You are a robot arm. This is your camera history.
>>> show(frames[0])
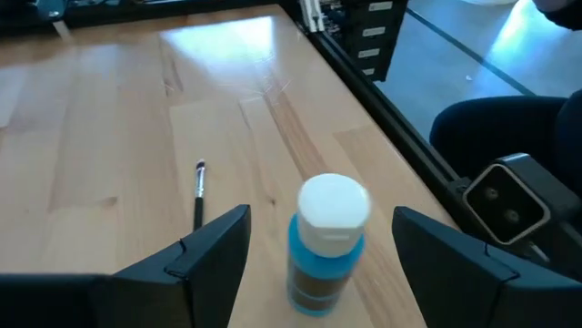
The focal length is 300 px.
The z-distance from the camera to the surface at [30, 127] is 27.0 cm.
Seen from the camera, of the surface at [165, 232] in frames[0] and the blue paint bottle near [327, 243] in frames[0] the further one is the surface at [165, 232] in frames[0].
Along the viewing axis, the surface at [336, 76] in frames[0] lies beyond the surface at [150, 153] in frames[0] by 8.8 cm.
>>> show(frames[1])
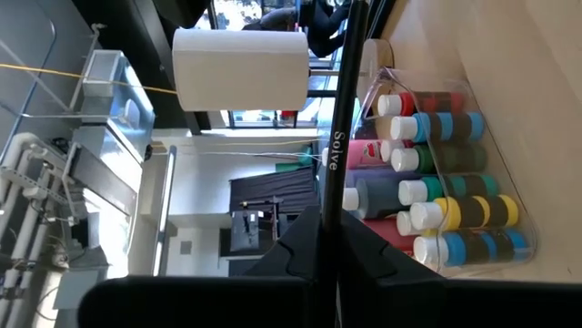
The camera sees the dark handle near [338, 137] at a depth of 8.2 cm.
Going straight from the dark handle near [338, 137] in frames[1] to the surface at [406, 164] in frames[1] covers 27.3 cm.
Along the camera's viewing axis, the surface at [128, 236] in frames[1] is 327.8 cm out.
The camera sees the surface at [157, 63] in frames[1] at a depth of 381.8 cm.
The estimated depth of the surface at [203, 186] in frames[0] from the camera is 23.2 cm.
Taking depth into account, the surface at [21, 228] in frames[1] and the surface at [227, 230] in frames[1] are 254.8 cm apart.
